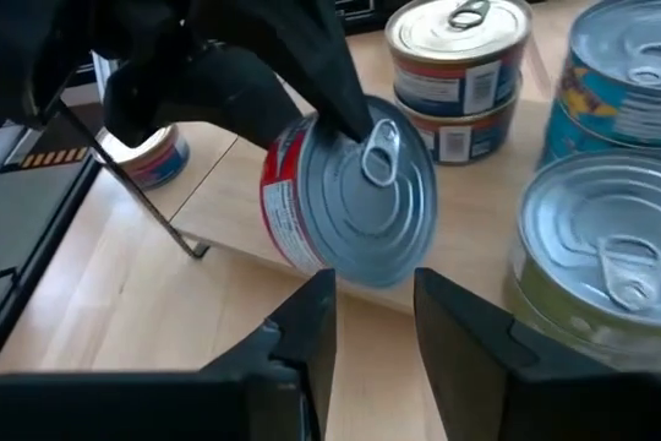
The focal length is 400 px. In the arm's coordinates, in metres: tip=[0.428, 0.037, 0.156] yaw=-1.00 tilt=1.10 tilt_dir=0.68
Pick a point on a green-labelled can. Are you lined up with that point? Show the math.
Green-labelled can: at (619, 263)
Going straight down, the gripper lands at: (407, 435)
Offset right in the picture ≈ 0.093 m
Offset up in the picture ≈ 0.032 m
Picture right, in the arm's axes = (cos(yaw), sin(yaw)) = (cos(-1.00), sin(-1.00)) = (0.540, -0.841)
Picture up, in the arm's axes = (-sin(yaw), cos(yaw)) = (0.841, 0.540)
Move = offset right × picture right + offset up × picture up = 0.093 × (0.540, -0.841) + 0.032 × (0.841, 0.540) = (0.077, -0.061) m
Goal = tip + move = (0.428, 0.037) + (0.077, -0.061) = (0.505, -0.024) m
Distance to move = √(0.077² + (-0.061)²) = 0.098 m
Lined up (within 0.02 m)? 0.098 ≥ 0.02, so no
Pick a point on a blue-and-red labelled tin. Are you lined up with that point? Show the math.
Blue-and-red labelled tin: at (455, 54)
Going straight down, the gripper lands at: (407, 435)
Offset right in the picture ≈ 0.053 m
Offset up in the picture ≈ 0.155 m
Picture right, in the arm's axes = (cos(yaw), sin(yaw)) = (cos(-1.00), sin(-1.00)) = (0.540, -0.841)
Picture up, in the arm's axes = (-sin(yaw), cos(yaw)) = (0.841, 0.540)
Move = offset right × picture right + offset up × picture up = 0.053 × (0.540, -0.841) + 0.155 × (0.841, 0.540) = (0.159, 0.039) m
Goal = tip + move = (0.428, 0.037) + (0.159, 0.039) = (0.587, 0.076) m
Distance to move = √(0.159² + 0.039²) = 0.164 m
Lined up (within 0.02 m)? 0.164 ≥ 0.02, so no
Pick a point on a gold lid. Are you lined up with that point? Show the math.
Gold lid: at (442, 31)
Going straight down, the gripper lands at: (407, 435)
Offset right in the picture ≈ 0.050 m
Offset up in the picture ≈ 0.181 m
Picture right, in the arm's axes = (cos(yaw), sin(yaw)) = (cos(-1.00), sin(-1.00)) = (0.540, -0.841)
Picture up, in the arm's axes = (-sin(yaw), cos(yaw)) = (0.841, 0.540)
Move = offset right × picture right + offset up × picture up = 0.050 × (0.540, -0.841) + 0.181 × (0.841, 0.540) = (0.179, 0.056) m
Goal = tip + move = (0.428, 0.037) + (0.179, 0.056) = (0.607, 0.093) m
Distance to move = √(0.179² + 0.056²) = 0.188 m
Lined up (within 0.02 m)? 0.188 ≥ 0.02, so no
